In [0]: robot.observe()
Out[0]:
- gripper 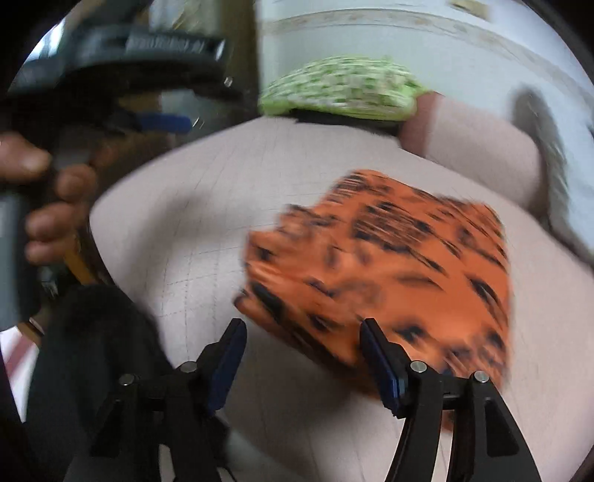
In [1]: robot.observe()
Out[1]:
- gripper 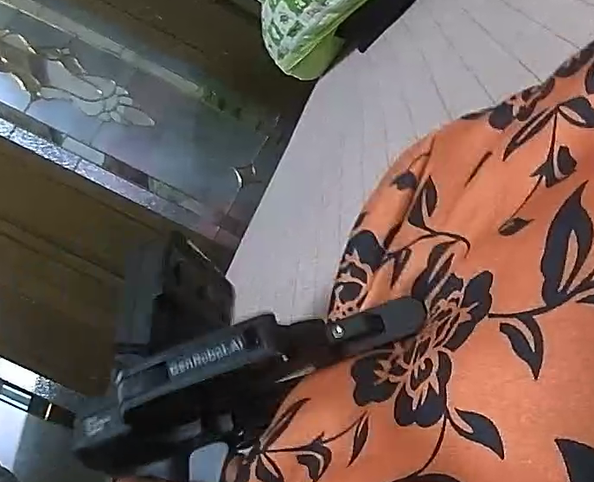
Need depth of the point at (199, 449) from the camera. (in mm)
About 217 mm.
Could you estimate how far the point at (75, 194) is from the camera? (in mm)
I'd estimate 1014 mm.
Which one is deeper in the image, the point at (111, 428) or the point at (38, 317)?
The point at (38, 317) is the more distant one.
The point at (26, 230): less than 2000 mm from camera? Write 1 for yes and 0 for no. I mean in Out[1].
1
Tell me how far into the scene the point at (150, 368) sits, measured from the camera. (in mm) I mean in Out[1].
Roughly 200 mm.
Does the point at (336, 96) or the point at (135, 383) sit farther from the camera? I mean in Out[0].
Probably the point at (336, 96).
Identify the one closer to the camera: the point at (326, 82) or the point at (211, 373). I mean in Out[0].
Pretty sure it's the point at (211, 373).
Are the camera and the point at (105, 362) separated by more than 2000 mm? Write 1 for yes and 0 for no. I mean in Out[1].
0
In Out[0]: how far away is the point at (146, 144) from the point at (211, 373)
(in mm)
989 mm or so.
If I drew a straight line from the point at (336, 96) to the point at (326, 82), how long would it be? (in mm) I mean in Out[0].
Straight line: 63 mm.
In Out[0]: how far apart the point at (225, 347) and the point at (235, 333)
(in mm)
Just about 13 mm.
